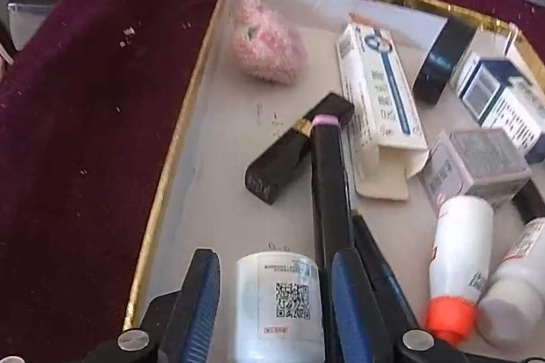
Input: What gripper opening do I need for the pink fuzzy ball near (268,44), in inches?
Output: 1.9 in
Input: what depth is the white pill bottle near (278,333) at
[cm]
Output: 11.8 cm
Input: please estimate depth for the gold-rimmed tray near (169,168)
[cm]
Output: 14.5 cm
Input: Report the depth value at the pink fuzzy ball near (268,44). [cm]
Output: 21.3 cm
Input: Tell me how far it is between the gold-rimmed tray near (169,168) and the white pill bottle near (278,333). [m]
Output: 0.068 m
